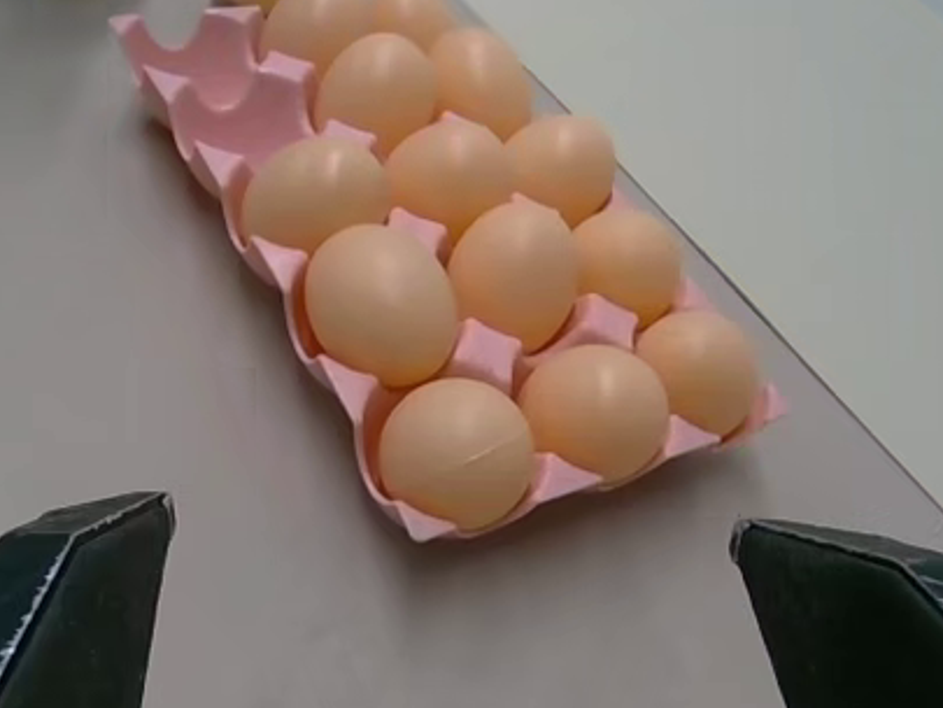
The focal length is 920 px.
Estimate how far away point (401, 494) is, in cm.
23.0
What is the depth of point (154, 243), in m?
0.30
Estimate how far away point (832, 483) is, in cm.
30.6
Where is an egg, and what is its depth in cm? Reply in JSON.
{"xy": [455, 443], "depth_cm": 22.5}
